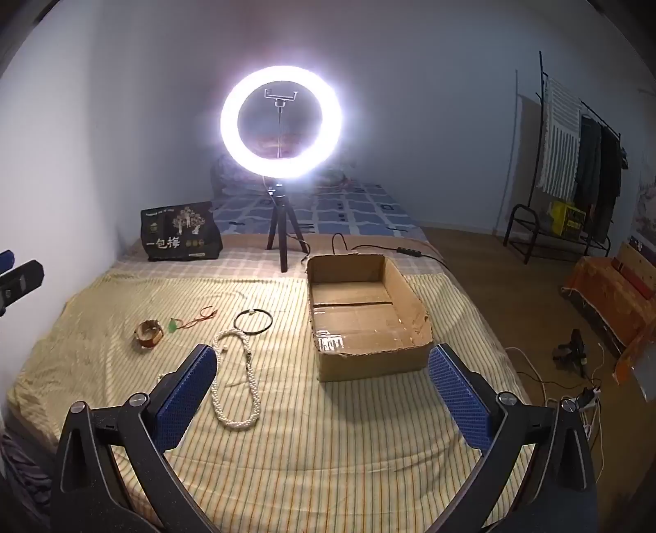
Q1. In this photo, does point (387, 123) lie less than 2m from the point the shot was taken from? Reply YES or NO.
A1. YES

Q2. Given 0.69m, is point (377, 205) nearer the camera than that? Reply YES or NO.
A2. NO

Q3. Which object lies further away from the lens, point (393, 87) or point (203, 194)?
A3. point (393, 87)

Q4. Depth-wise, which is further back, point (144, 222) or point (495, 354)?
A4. point (144, 222)

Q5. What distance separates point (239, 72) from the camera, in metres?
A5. approx. 1.23m

